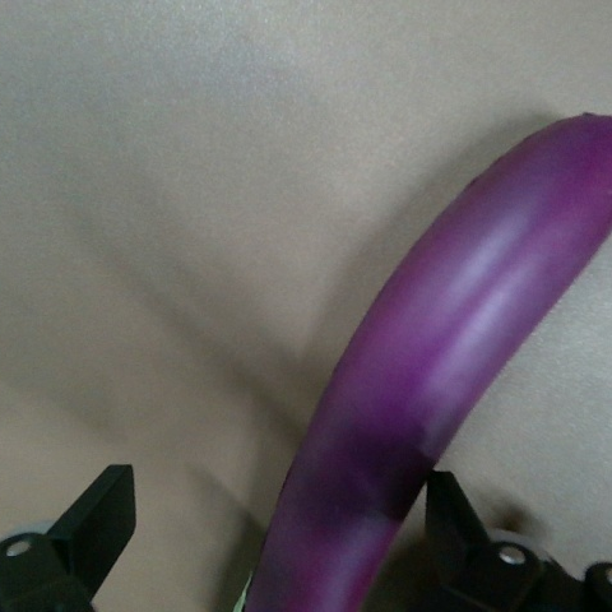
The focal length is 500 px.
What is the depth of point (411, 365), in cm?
12.2
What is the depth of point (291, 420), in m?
0.169
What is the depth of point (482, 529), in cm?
11.7
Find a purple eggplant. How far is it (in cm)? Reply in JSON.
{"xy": [506, 247], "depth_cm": 11.7}
